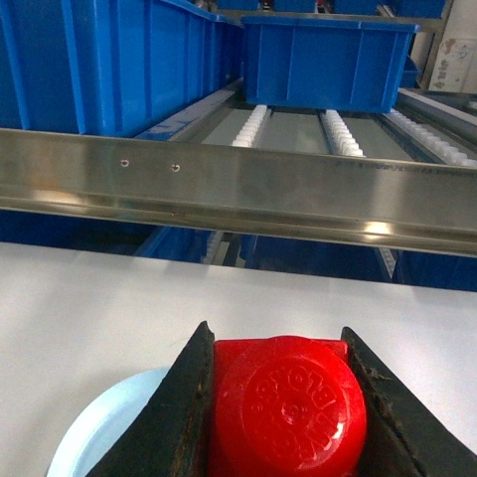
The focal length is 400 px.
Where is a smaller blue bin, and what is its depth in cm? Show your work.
Position in the image: (289, 72)
Endpoints: (244, 60), (402, 68)
Size in the image = √((402 - 244)² + (68 - 60)²) = 158 px
Actual size ≈ 33.1 cm
Depth = focal length · actual size / size in the image = 400 · 33.1 / 158 = 83.8 cm
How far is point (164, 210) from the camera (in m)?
0.47
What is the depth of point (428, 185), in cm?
40.7
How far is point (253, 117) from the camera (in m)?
0.74
